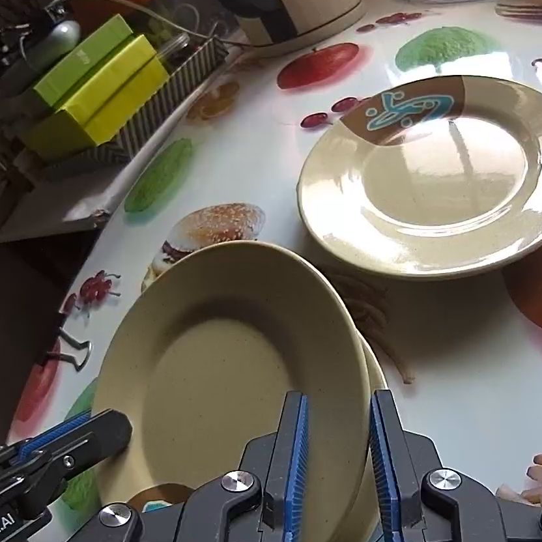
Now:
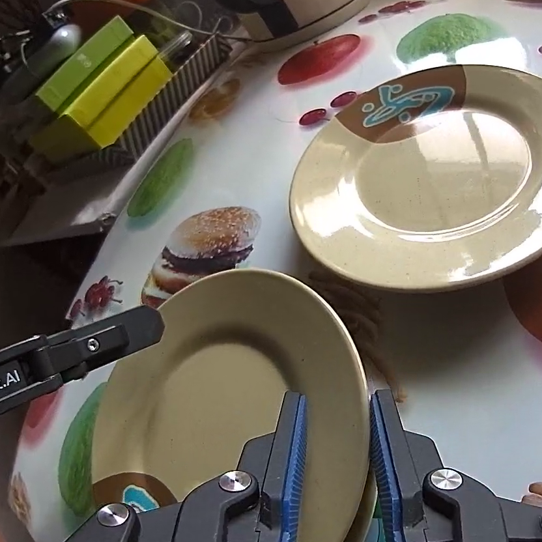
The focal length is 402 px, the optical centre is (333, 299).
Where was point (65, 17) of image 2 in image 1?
[65, 13]
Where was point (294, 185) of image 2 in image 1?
[301, 183]
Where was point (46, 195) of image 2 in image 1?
[35, 193]
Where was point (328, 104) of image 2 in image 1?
[329, 109]
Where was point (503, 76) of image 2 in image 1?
[500, 87]
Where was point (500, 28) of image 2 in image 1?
[495, 42]
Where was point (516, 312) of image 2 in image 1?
[515, 299]
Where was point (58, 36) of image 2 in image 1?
[58, 31]
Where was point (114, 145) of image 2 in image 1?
[110, 143]
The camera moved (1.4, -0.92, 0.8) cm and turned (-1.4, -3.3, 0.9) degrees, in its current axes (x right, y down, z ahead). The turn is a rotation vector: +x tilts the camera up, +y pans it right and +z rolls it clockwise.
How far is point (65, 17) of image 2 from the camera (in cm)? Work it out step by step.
In image 1: (65, 13)
Lens distortion: too large to triangulate
Estimated depth ≈ 36.0 cm
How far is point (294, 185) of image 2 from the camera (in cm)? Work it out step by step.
In image 1: (301, 183)
Lens distortion: small
Corrected for the turn = (301, 183) rotated by (1.4, 3.3, -0.9) degrees = (322, 173)
Shift in x = 322 − 294 = 28 px
Pixels from centre = 322 − 333 = -11 px
Depth = (focal length × move right − pixels from centre × move ahead) / shift = (402 × 1.4 − (-11) × 0.8) / 28 = (562.8 − (-8.8)) / 28 = 571.6 / 28 = 20.4 cm
